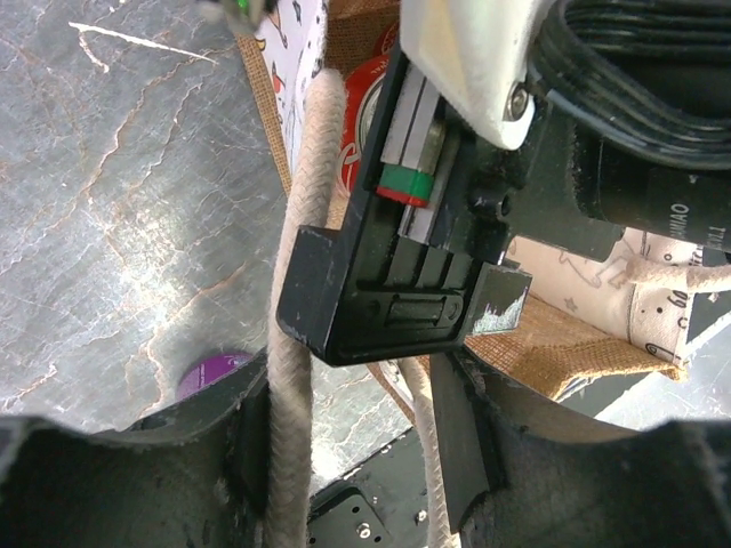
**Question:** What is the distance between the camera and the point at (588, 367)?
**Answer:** 18.8 centimeters

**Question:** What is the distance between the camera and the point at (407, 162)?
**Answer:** 7.5 centimeters

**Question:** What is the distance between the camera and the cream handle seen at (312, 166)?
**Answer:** 10.2 centimeters

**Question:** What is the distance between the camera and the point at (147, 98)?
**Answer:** 23.7 centimeters

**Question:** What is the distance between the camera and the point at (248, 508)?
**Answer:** 7.9 centimeters

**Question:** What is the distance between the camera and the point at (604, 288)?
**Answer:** 23.0 centimeters

